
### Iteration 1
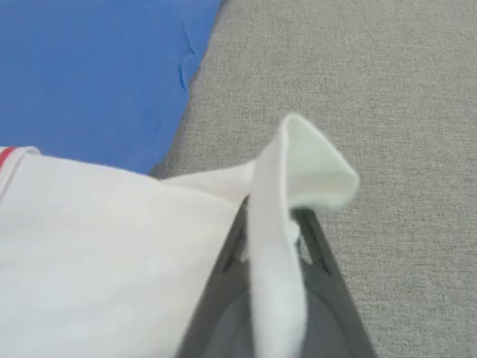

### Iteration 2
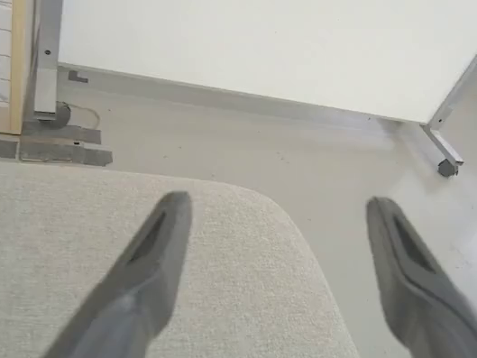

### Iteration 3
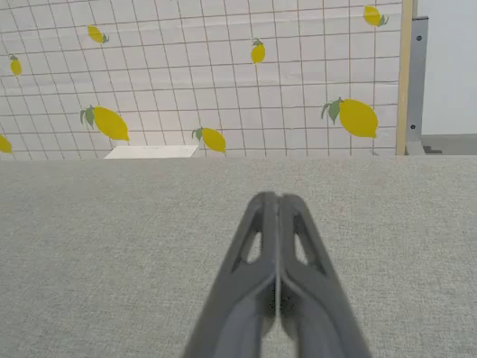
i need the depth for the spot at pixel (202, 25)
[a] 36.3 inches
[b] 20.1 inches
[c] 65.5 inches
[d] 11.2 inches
[a]

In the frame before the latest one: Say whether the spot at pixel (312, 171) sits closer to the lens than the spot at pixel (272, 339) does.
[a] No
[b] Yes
[a]

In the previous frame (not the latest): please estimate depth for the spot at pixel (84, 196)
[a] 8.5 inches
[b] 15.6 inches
[b]

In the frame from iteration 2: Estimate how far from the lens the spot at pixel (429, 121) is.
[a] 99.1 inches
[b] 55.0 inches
[b]

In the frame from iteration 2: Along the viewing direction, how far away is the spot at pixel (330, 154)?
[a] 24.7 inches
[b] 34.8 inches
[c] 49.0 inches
[c]

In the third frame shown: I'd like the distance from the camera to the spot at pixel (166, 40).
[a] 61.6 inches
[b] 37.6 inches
[b]

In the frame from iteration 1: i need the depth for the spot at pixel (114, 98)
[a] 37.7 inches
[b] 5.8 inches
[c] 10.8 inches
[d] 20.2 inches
[c]

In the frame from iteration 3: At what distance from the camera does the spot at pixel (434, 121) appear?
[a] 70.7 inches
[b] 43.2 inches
[b]

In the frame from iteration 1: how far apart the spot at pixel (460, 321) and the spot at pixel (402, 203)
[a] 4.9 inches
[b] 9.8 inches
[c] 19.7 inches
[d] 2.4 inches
[d]

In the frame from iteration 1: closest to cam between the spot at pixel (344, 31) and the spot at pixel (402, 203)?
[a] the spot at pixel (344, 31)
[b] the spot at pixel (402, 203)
[b]

